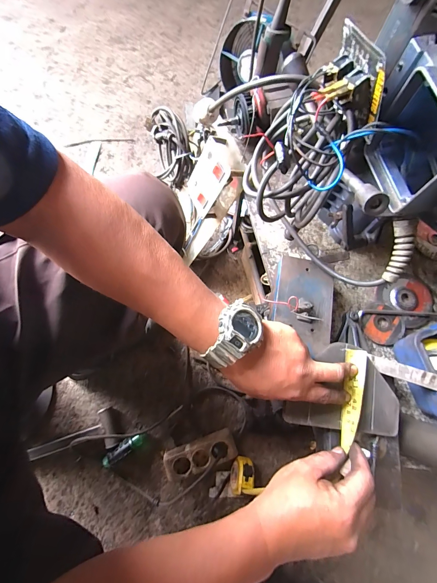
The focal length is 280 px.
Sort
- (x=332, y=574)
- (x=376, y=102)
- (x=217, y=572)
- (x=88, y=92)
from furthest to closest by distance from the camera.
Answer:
(x=88, y=92) > (x=332, y=574) > (x=376, y=102) > (x=217, y=572)

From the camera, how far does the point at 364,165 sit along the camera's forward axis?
0.342 metres

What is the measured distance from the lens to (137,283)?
26.8 centimetres

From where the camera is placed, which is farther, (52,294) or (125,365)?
(125,365)

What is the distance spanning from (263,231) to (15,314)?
382 millimetres

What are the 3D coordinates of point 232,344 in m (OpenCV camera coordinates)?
(0.014, 0.052, 0.280)

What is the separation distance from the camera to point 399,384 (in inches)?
16.77

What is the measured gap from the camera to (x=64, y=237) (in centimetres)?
24.6

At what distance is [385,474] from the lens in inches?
14.09

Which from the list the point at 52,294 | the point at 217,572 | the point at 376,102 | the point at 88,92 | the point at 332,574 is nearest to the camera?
the point at 217,572

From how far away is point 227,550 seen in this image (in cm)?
25.8

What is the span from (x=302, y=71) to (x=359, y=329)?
346mm

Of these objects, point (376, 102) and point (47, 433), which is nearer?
point (376, 102)

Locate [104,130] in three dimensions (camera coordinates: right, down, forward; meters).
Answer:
(-0.365, -0.514, 0.904)

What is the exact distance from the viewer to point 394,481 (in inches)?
13.88

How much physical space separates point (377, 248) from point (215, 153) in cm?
33.0

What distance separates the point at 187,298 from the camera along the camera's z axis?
0.282 m

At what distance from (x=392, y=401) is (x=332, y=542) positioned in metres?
0.178

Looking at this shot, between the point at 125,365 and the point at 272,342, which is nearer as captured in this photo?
the point at 272,342

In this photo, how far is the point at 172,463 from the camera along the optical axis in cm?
61.6

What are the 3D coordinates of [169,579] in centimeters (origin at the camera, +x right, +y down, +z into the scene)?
(-4.2, 24.7, 24.3)

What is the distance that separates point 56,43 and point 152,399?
1.246m

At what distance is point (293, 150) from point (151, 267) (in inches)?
8.46
